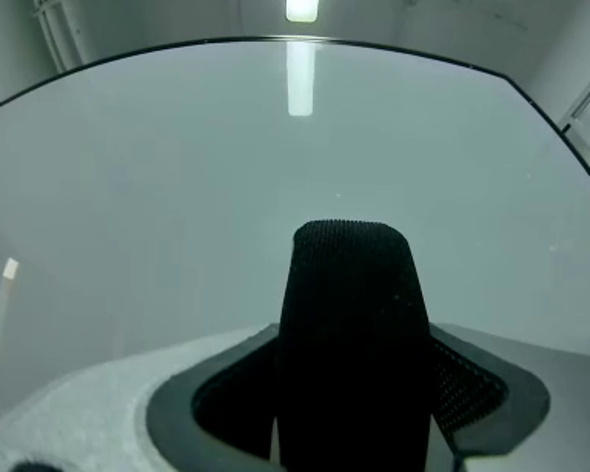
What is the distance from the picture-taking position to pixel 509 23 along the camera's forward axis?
3.153 feet

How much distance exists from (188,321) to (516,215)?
0.236 meters

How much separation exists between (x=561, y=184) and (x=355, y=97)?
0.832 feet

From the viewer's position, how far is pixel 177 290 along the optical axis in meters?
0.123

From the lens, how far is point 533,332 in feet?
0.308

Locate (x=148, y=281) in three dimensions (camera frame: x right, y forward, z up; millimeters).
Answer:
(-82, 125, -26)

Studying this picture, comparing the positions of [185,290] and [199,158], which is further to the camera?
[199,158]

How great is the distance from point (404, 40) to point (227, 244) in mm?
2454

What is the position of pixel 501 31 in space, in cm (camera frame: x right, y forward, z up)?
(173.7, 107.1, 184.8)

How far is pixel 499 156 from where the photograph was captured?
0.532 ft

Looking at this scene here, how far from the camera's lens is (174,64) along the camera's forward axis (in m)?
0.242

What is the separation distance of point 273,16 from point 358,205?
7.121ft

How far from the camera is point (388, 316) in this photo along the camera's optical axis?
0.097 metres

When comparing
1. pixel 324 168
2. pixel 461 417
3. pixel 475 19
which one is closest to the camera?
pixel 461 417

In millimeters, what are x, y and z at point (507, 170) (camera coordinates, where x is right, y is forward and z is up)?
(197, 154, 60)

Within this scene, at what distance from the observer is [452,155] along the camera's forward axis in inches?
6.35

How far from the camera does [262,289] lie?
12.1cm

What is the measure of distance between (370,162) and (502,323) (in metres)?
0.141

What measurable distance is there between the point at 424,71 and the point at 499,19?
2.414 m

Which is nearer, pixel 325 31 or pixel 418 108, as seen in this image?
pixel 418 108

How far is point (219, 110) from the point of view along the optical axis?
19.0 cm

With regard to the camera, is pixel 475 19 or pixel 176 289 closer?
pixel 176 289

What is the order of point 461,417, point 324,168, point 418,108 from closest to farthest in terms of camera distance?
point 461,417 < point 324,168 < point 418,108
